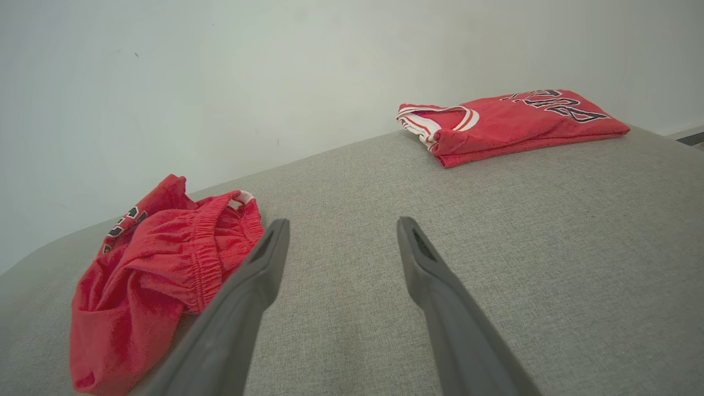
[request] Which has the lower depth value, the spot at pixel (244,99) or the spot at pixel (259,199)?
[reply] The spot at pixel (259,199).
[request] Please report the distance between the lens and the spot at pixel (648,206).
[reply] 19.4 cm.
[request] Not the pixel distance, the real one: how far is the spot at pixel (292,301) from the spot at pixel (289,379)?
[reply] 5.6 cm.
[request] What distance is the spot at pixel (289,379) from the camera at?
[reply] 16.7 cm.
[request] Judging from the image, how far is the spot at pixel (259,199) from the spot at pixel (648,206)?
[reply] 38.4 cm.
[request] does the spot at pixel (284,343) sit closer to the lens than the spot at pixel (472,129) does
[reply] Yes.
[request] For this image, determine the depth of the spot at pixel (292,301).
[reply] 20.9 cm.
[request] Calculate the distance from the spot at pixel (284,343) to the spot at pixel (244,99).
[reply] 52.7 cm.
